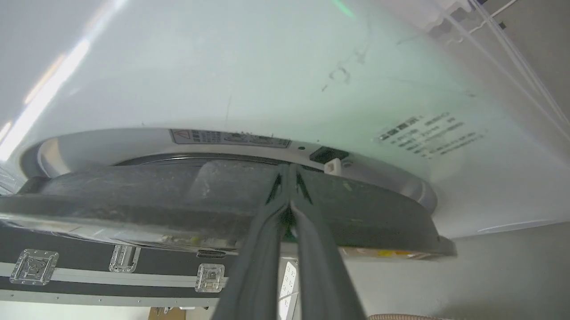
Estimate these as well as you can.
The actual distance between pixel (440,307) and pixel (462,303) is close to 49 millimeters.
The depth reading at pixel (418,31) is 57 millimeters.
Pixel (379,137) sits 96 millimeters from the camera.
